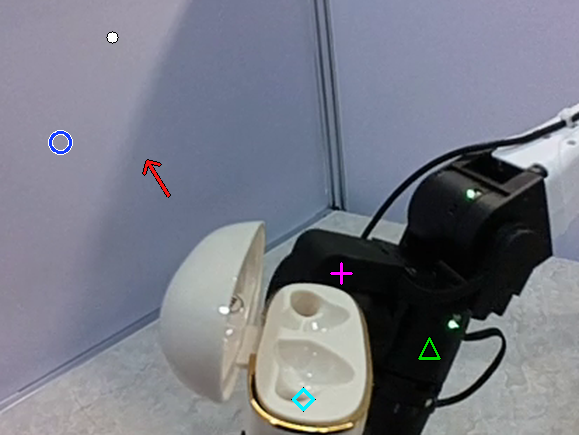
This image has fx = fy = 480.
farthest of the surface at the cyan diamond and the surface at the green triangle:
surface at the green triangle
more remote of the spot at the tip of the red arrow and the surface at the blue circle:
spot at the tip of the red arrow
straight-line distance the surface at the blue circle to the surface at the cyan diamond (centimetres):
62.1
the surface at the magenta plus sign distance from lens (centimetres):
24.2
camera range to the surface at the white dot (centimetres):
62.2
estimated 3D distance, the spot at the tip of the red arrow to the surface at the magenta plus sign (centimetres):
54.4
